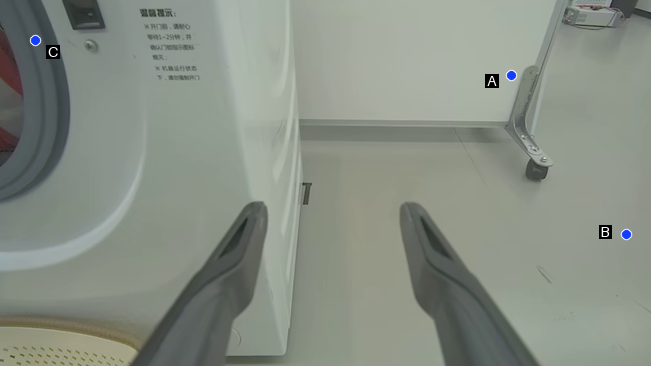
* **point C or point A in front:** point C
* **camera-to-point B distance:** 705 mm
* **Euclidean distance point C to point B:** 988 mm
